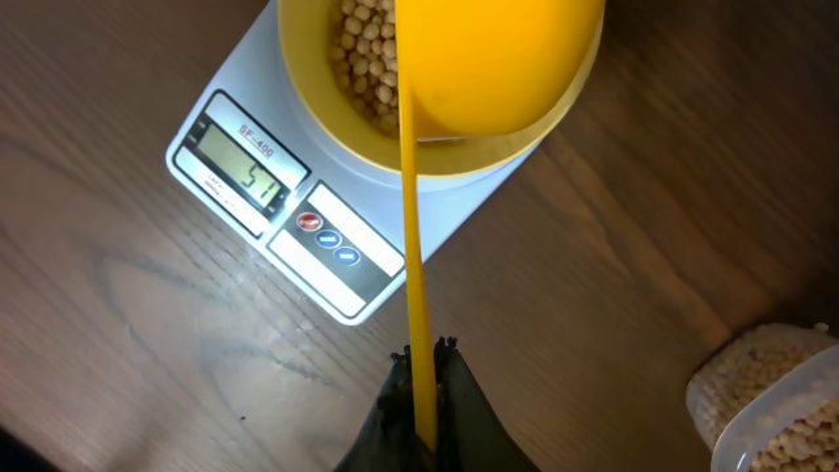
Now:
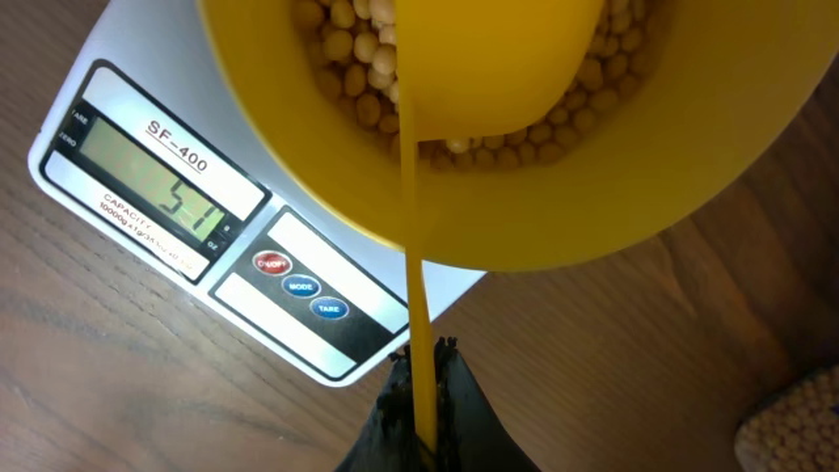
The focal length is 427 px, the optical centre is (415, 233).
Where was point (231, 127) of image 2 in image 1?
[289, 128]
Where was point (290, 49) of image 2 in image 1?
[324, 68]
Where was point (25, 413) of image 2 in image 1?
[129, 347]
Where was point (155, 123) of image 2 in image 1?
[244, 126]
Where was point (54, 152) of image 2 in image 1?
[183, 147]
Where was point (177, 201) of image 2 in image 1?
[252, 179]
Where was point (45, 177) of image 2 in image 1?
[174, 164]
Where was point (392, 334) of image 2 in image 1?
[390, 277]
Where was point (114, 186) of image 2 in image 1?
[215, 169]
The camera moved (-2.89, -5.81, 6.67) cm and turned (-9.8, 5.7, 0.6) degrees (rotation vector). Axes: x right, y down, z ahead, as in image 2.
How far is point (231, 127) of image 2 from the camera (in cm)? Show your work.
In image 1: (289, 128)
Lens distortion: small
With the camera's turn undone = (289, 128) rotated by (9.8, -5.7, -0.6) degrees = (230, 42)
Parallax in y = 42 − 127 = -85 px
Pixels from centre = 42 − 233 = -191 px
Depth = (focal length × move down − pixels from centre × move ahead) / parallax = (427 × (-5.81) − (-191) × 6.67) / (-85) = (-2480.87 − (-1273.97)) / (-85) = -1206.9 / (-85) = 14.2 cm
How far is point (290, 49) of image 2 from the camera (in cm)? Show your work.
In image 1: (324, 68)
Lens distortion: small
With the camera's turn undone = (324, 68) rotated by (9.8, -5.7, -0.6) degrees = (266, -28)
Parallax in y = -28 − 49 = -77 px
Pixels from centre = -28 − 233 = -261 px
Depth = (focal length × move down − pixels from centre × move ahead) / parallax = (427 × (-5.81) − (-261) × 6.67) / (-77) = (-2480.87 − (-1740.87)) / (-77) = -740 / (-77) = 9.6 cm
